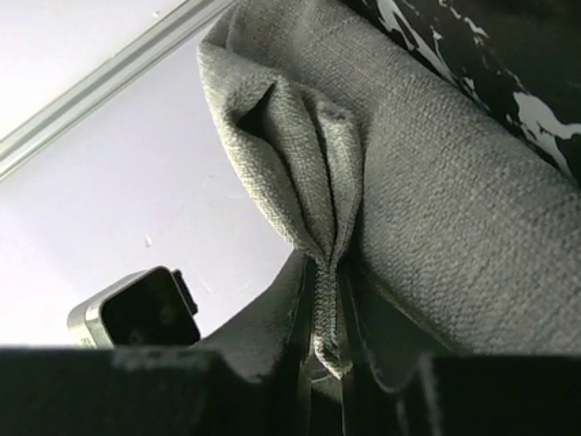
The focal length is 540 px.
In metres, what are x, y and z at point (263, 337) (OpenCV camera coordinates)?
(-0.004, 0.019, 0.086)

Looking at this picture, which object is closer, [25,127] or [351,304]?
[351,304]

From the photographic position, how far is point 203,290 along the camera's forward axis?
696 mm

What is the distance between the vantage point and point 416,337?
0.085 m

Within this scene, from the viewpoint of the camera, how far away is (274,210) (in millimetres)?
124

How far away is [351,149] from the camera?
122 millimetres

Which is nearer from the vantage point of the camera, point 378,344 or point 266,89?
point 378,344

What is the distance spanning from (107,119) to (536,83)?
67.6 cm

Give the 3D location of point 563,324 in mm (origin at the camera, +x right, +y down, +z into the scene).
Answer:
(41, 16, 77)

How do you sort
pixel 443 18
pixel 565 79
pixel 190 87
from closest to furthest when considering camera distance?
1. pixel 565 79
2. pixel 443 18
3. pixel 190 87

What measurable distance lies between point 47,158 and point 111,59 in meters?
0.152

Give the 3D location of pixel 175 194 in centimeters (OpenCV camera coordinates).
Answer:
(-14.5, -3.1, 69.0)

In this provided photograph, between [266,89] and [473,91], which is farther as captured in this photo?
[266,89]

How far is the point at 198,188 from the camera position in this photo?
68.6 centimetres

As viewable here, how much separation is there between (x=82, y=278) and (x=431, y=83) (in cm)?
67.1

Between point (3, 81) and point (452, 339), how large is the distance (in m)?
0.654

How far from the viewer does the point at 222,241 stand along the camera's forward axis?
688 millimetres

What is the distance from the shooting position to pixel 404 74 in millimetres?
120

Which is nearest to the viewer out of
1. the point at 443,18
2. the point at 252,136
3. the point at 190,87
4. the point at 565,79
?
the point at 565,79

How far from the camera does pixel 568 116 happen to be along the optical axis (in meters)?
0.076

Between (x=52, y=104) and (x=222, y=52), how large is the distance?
60.2 centimetres

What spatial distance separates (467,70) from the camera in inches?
3.99

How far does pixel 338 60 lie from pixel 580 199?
73mm
